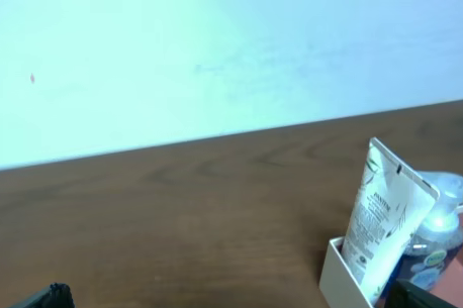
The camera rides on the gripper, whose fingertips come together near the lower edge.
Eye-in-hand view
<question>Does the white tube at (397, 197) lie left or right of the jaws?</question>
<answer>Right.</answer>
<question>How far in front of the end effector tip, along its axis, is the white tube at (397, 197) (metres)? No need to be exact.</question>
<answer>0.16 metres.</answer>
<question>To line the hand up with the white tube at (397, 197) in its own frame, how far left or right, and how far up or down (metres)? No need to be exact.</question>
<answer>Right 0.14 metres; down 0.05 metres.</answer>
